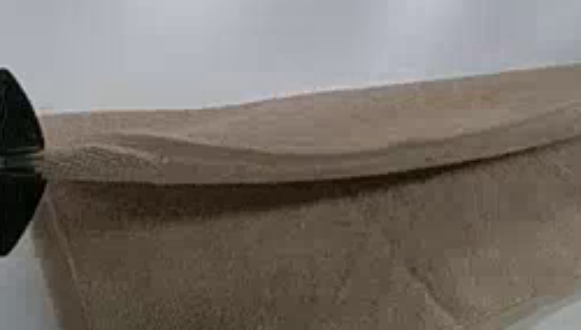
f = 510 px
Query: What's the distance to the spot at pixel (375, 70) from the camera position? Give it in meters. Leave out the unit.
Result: 0.488
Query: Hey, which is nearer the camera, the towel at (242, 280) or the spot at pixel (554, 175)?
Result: towel at (242, 280)
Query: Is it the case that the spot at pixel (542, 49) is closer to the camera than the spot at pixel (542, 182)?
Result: No
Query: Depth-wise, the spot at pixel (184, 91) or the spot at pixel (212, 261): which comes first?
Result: spot at pixel (212, 261)
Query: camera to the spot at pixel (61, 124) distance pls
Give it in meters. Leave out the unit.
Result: 0.303
